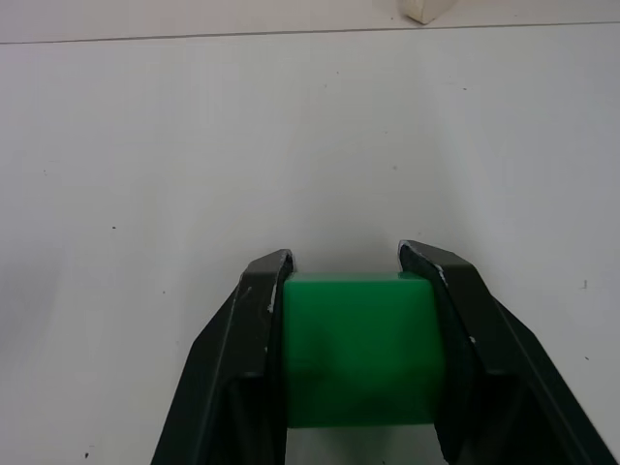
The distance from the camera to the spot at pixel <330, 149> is 13 centimeters.
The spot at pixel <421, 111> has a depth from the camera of 14 centimeters.
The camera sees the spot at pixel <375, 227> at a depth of 12 centimeters.
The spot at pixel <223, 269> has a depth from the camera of 11 centimeters.
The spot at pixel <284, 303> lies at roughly 7 centimeters from the camera.
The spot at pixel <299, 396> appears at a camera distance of 7 centimeters.
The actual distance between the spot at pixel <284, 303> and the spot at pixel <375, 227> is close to 5 centimeters.
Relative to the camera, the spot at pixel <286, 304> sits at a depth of 7 centimeters.
